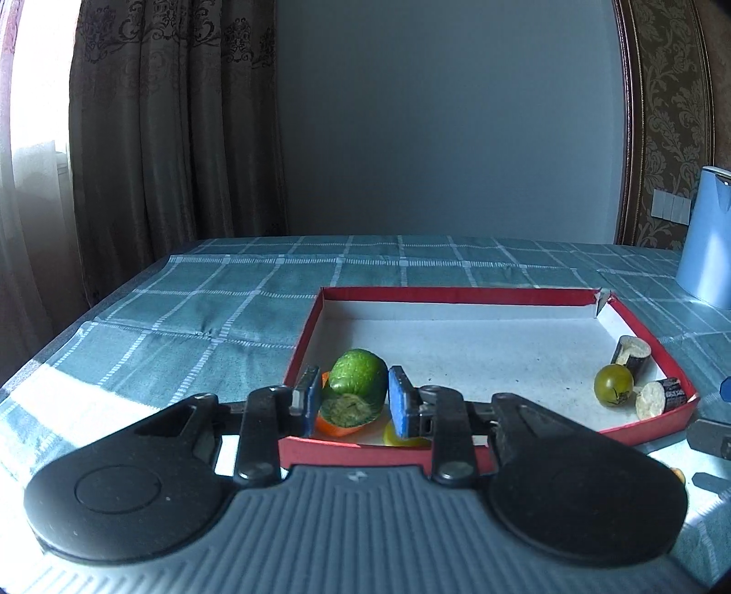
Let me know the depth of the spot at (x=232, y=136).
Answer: 100.3 cm
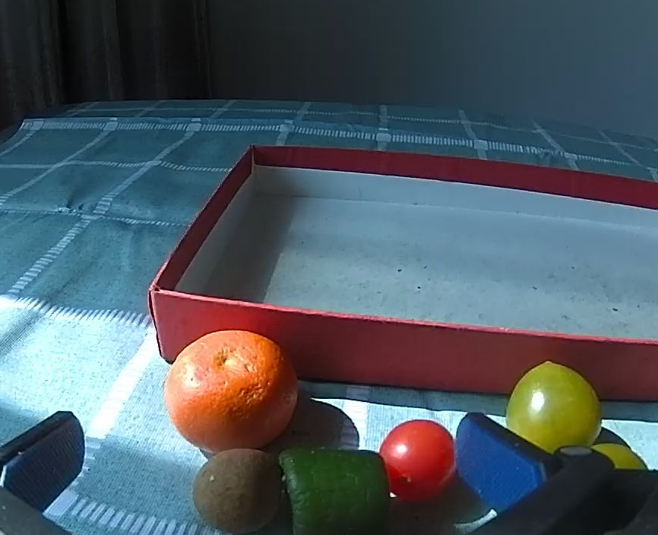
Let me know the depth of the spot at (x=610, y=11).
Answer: 96.8 cm
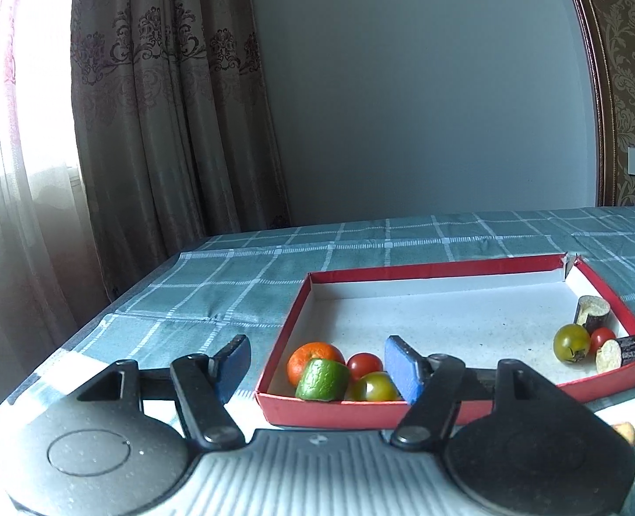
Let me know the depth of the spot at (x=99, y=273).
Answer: 70.3 cm
